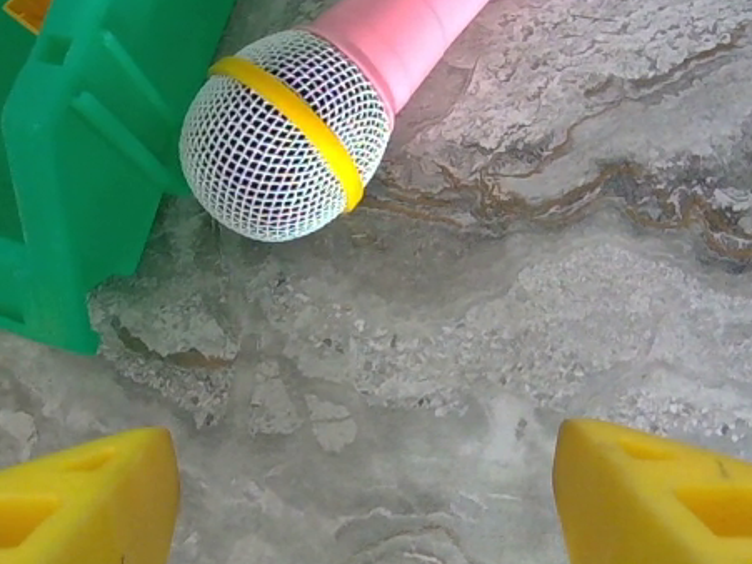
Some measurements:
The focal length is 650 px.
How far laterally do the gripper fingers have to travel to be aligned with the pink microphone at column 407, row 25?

1.2 centimetres right.

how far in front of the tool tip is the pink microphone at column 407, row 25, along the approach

10.9 centimetres.

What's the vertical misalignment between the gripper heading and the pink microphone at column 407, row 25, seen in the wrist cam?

4.2 centimetres up.

